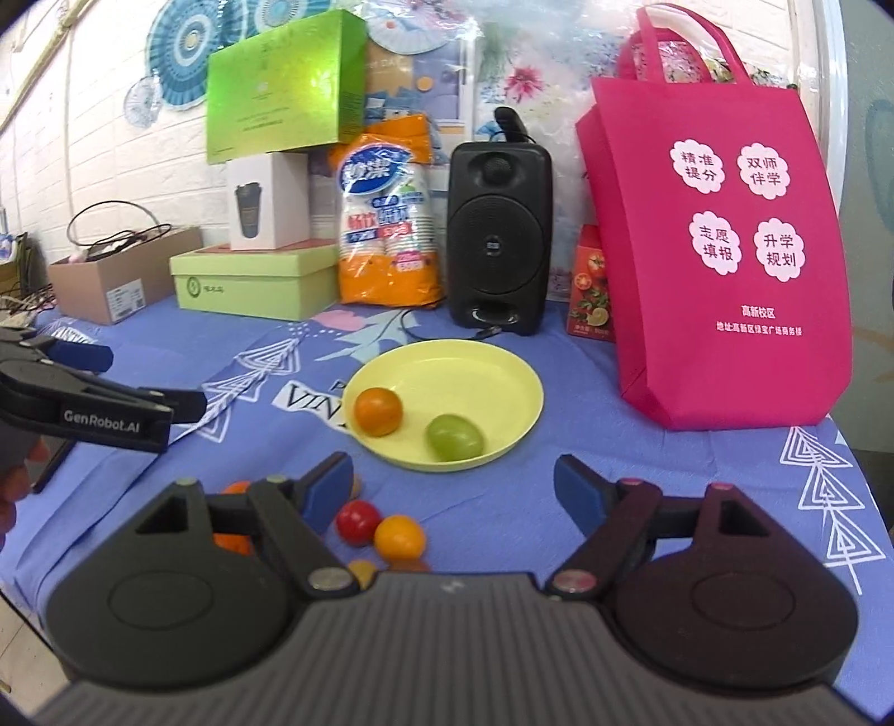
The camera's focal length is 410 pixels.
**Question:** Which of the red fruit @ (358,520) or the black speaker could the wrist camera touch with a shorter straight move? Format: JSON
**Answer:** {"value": "the red fruit"}

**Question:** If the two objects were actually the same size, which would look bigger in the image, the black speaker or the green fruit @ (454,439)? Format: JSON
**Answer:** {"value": "the green fruit"}

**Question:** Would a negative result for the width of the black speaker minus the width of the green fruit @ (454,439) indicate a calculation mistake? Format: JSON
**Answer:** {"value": "yes"}

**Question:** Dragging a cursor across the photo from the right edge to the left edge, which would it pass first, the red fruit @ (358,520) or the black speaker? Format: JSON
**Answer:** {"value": "the black speaker"}

